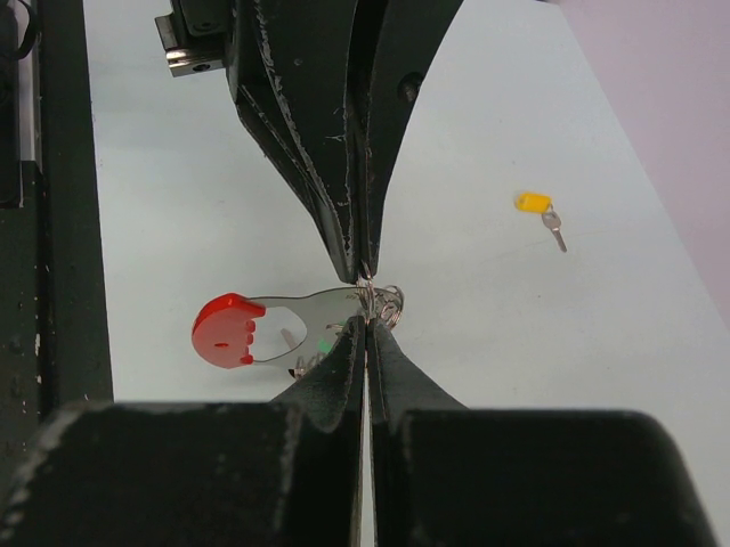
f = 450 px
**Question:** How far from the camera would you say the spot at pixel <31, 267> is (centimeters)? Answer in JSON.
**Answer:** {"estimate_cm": 32.1}

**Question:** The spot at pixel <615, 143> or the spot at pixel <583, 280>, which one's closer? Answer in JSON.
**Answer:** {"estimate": "spot at pixel <583, 280>"}

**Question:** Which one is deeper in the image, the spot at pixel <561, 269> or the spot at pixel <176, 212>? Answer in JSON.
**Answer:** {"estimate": "spot at pixel <561, 269>"}

